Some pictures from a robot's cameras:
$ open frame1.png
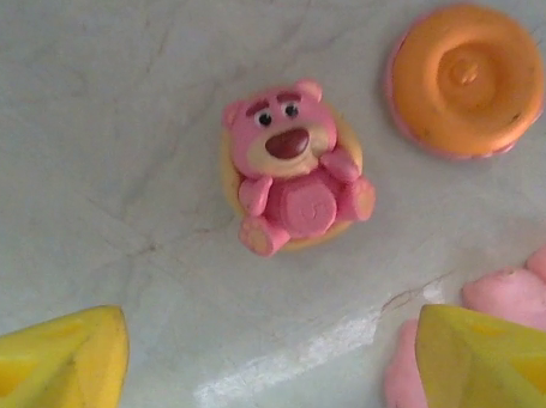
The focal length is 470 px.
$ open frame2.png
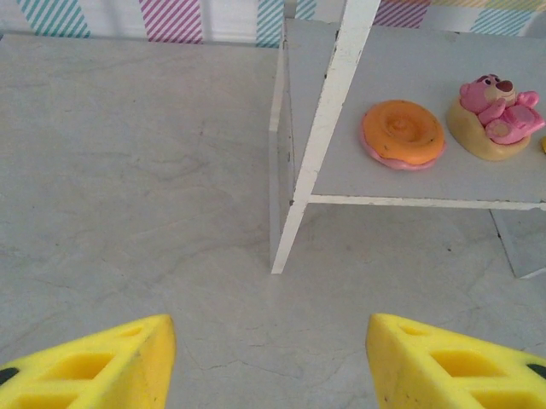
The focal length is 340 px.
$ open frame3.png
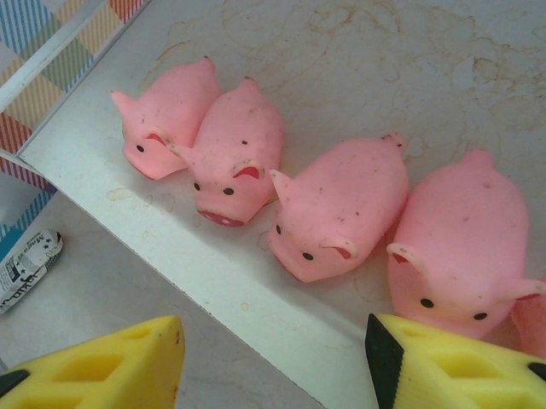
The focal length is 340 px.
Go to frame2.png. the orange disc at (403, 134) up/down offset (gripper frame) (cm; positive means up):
1.5
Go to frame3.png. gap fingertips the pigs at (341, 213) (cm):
3.8
